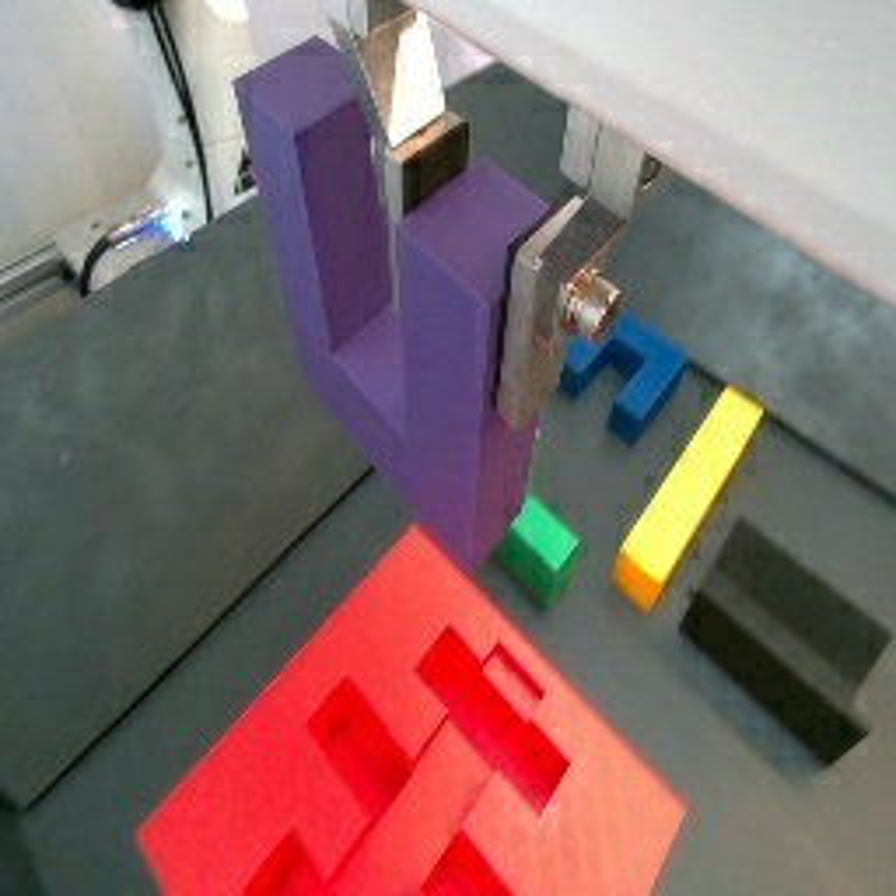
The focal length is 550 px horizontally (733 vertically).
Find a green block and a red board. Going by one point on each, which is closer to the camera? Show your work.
Green block: at (540, 551), depth: about 42.8 cm
Red board: at (418, 743), depth: about 34.3 cm
Compare the depths: 34.3 < 42.8
Answer: red board
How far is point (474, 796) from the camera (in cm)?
33.7
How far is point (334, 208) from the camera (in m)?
0.173
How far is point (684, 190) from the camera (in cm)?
61.1
